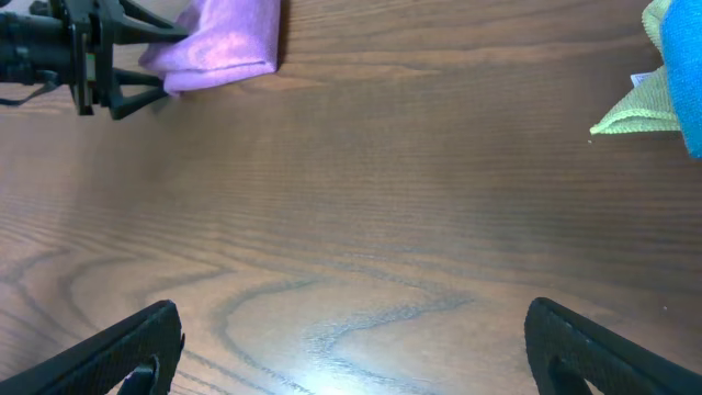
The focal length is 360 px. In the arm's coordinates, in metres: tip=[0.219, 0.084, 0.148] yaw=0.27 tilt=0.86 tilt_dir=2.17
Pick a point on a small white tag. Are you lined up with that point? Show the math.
Small white tag: at (637, 77)
Where the gripper would land if lowered vertically: (434, 331)
Offset right in the image ≈ 0.149 m
Offset up in the image ≈ 0.160 m
Image right, in the arm's axes = (cos(yaw), sin(yaw)) = (cos(0.27), sin(0.27)) = (0.964, 0.267)
Image up, in the arm's axes = (-sin(yaw), cos(yaw)) = (-0.267, 0.964)
Move = offset right × image right + offset up × image up = 0.149 × (0.964, 0.267) + 0.160 × (-0.267, 0.964) = (0.101, 0.194) m
Target = tip + move = (0.219, 0.084) + (0.101, 0.194) = (0.320, 0.278) m
Length of the move = √(0.101² + 0.194²) = 0.219 m
Lined up (within 0.02 m)? 0.219 ≥ 0.02, so no
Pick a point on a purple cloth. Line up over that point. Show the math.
Purple cloth: at (225, 54)
Where the gripper would land if lowered vertically: (434, 331)
Offset right in the image ≈ -0.177 m
Offset up in the image ≈ 0.254 m
Image right, in the arm's axes = (cos(yaw), sin(yaw)) = (cos(0.27), sin(0.27)) = (0.964, 0.267)
Image up, in the arm's axes = (-sin(yaw), cos(yaw)) = (-0.267, 0.964)
Move = offset right × image right + offset up × image up = -0.177 × (0.964, 0.267) + 0.254 × (-0.267, 0.964) = (-0.238, 0.198) m
Target = tip + move = (0.219, 0.084) + (-0.238, 0.198) = (-0.019, 0.282) m
Length of the move = √((-0.238)² + 0.198²) = 0.310 m
Lined up before the move (within 0.02 m)? 0.310 ≥ 0.02, so no
